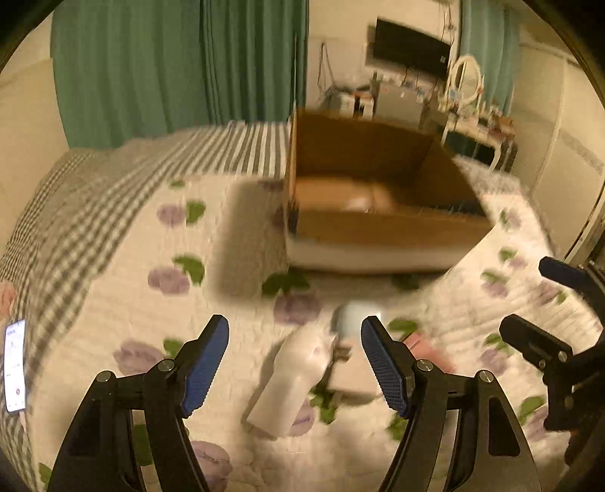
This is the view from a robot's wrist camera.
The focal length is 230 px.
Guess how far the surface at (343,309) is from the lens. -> around 23.2 cm
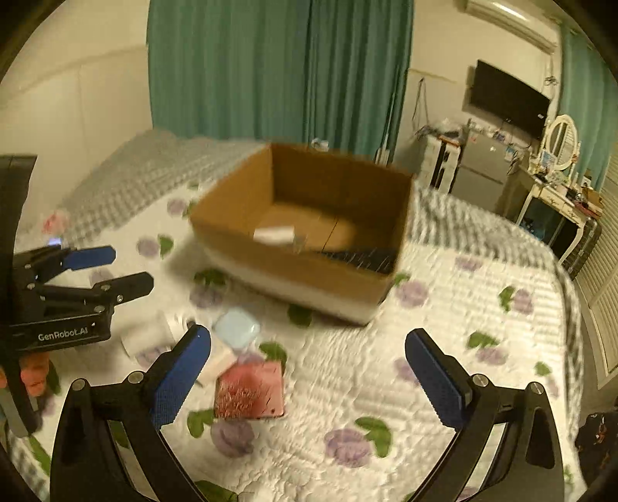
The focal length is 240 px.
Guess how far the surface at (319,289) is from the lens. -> around 22.8 cm
